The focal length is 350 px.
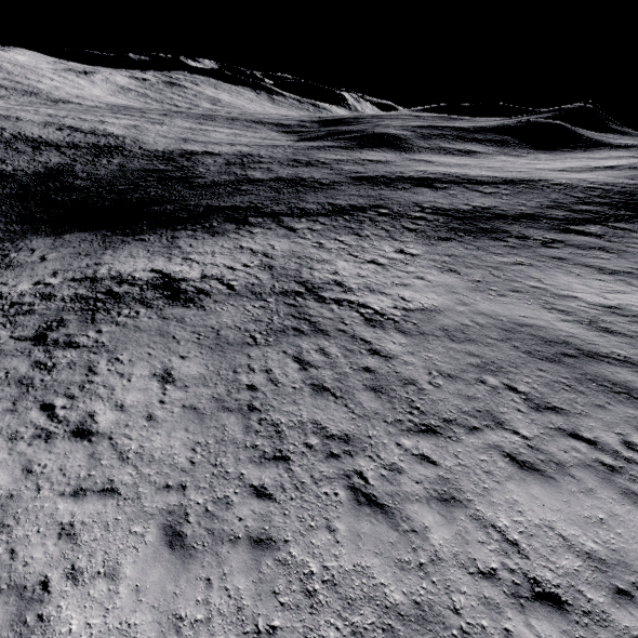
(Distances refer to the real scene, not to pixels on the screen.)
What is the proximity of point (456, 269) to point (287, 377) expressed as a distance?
1440cm

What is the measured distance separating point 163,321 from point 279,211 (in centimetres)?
2354

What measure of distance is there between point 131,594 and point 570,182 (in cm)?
5280

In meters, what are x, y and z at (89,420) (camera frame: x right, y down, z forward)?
(-7.06, 3.11, 10.48)

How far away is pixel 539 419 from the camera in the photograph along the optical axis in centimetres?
1010

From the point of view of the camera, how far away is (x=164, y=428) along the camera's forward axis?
10031 millimetres

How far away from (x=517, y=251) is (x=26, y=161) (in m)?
76.5

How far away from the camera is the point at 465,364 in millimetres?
12577

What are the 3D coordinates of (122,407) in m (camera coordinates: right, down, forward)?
(-6.31, 2.83, 10.99)

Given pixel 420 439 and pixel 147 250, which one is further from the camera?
pixel 147 250

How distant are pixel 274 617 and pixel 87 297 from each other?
2057 cm

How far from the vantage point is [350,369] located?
1249 centimetres

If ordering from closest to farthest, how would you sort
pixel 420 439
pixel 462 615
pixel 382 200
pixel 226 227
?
pixel 462 615 < pixel 420 439 < pixel 226 227 < pixel 382 200

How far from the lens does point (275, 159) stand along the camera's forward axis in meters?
65.4

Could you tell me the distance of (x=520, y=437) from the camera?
948 cm

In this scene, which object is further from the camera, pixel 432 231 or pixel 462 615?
pixel 432 231

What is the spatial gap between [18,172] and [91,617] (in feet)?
234

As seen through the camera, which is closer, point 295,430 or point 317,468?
point 317,468

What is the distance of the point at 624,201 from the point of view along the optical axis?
111ft

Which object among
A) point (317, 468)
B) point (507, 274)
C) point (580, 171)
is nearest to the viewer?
point (317, 468)

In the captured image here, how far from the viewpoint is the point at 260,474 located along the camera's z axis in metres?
8.50

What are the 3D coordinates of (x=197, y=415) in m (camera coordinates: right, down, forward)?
(-3.74, 2.97, 10.51)

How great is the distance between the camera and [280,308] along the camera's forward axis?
17264mm
